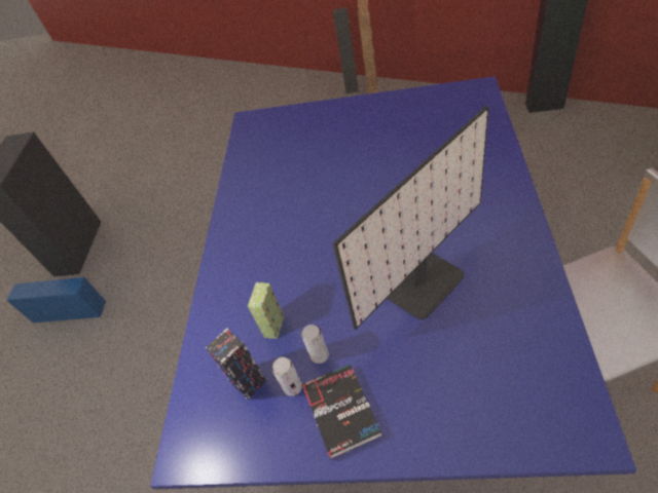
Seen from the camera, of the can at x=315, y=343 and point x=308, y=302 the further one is point x=308, y=302.
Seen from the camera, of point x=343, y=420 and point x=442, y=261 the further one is point x=442, y=261.
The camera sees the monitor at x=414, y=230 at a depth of 4.4 ft.
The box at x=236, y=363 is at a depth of 4.2 ft.
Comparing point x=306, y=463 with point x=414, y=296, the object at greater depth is point x=414, y=296.
